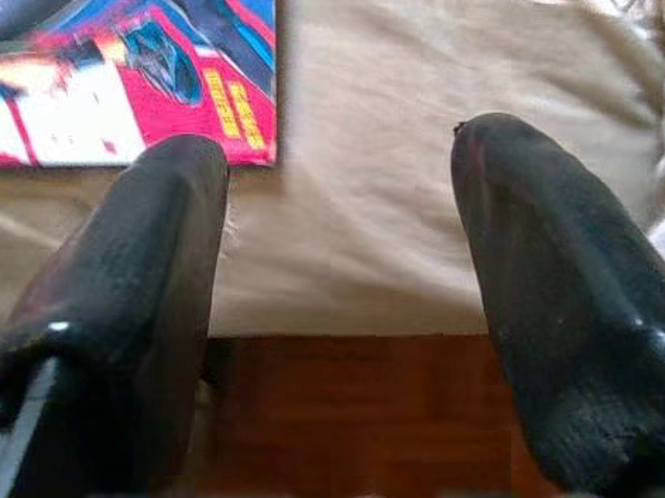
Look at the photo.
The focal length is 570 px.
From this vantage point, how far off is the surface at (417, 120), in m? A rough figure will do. 0.25 m
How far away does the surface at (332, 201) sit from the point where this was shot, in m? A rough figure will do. 0.26 m
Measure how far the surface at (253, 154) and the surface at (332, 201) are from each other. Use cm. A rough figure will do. 4 cm
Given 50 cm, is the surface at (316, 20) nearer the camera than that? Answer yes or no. yes
